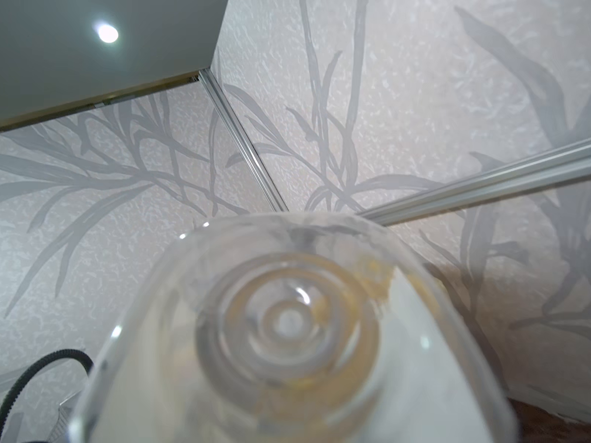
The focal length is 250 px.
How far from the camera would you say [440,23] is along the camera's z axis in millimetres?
335

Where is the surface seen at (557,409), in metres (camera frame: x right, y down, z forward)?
(0.431, 0.289, 0.431)

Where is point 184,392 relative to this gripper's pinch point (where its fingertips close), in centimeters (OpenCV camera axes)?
(-7.0, 5.8, 7.1)

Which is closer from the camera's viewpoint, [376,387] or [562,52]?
[376,387]

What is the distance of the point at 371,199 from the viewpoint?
54.5 centimetres

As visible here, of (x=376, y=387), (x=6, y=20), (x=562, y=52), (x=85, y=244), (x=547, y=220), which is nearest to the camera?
(x=376, y=387)

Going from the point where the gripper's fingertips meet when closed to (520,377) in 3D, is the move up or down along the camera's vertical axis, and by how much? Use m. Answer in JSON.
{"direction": "down", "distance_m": 0.218}

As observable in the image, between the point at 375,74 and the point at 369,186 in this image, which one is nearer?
the point at 375,74

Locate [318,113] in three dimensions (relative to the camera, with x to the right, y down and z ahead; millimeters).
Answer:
(48, -216, 538)

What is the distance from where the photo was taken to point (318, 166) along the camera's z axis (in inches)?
23.96

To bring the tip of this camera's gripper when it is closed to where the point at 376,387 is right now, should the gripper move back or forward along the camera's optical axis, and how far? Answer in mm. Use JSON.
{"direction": "back", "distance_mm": 20}

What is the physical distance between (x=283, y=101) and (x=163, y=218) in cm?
41.0

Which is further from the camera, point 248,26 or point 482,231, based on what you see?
point 248,26

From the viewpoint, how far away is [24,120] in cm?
54.5

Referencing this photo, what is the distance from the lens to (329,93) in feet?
1.626

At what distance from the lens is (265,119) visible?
668 mm

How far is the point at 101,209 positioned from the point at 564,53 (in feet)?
2.654

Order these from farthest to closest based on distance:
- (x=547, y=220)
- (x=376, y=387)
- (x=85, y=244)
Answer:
(x=85, y=244) > (x=547, y=220) > (x=376, y=387)

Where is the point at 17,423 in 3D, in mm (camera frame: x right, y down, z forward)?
(-531, 362, 445)

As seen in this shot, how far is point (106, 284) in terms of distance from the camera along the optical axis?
0.550 metres

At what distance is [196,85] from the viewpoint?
0.742 meters

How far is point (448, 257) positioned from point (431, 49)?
32.4cm

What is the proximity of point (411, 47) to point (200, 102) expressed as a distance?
1.950 feet

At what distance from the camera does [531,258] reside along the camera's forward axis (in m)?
0.385

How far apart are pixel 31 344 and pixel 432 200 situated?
0.799m

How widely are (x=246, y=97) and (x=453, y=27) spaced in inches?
19.53

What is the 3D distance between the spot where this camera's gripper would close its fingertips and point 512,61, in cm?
40.3
